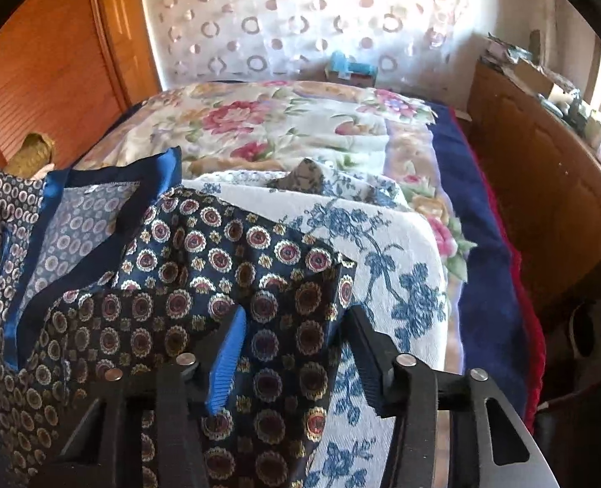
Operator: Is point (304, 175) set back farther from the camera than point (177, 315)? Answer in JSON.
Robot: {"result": true}
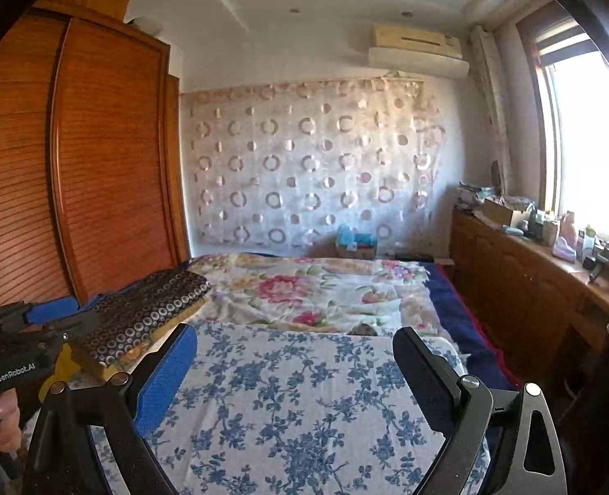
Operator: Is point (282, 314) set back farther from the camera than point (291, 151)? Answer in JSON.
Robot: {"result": false}
